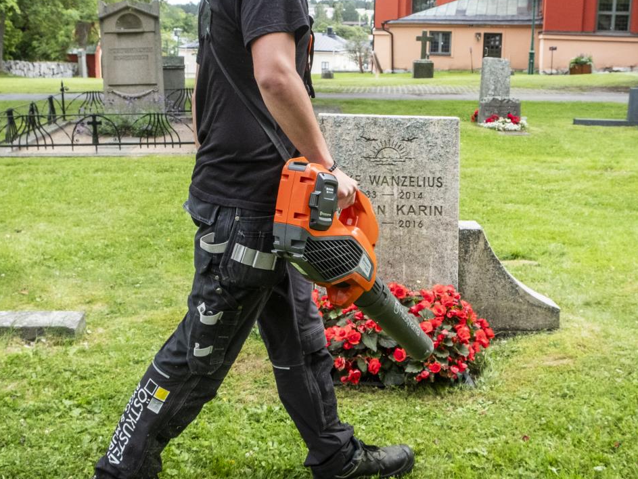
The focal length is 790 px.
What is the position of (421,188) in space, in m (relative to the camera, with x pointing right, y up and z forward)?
(0.63, 0.31, 4.83)

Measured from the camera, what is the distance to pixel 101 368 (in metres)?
4.55

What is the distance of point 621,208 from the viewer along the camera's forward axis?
31.2 ft

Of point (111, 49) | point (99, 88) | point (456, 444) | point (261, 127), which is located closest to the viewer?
point (261, 127)

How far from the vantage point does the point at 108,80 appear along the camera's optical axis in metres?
17.4

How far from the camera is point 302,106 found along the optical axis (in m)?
2.47

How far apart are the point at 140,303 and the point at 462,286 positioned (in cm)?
243

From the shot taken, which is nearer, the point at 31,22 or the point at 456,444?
the point at 456,444

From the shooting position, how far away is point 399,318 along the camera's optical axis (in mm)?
2975

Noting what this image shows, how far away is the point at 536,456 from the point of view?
3539mm

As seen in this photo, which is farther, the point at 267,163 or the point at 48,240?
the point at 48,240

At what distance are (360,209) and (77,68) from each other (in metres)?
56.5

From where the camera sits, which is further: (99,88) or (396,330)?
(99,88)

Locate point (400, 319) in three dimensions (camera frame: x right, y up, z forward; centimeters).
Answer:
(31, -30, 298)

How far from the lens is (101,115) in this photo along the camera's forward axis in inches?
538

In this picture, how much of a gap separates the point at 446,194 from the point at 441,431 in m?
1.56

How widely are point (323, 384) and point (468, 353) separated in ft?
4.79

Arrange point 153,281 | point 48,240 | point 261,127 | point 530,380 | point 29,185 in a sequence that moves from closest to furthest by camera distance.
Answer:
point 261,127
point 530,380
point 153,281
point 48,240
point 29,185

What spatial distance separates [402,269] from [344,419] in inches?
50.8

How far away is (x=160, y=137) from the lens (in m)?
15.1

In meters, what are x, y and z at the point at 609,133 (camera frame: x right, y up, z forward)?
(6.07, 2.21, 16.28)

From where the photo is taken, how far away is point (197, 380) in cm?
287

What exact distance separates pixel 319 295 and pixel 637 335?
2.14m
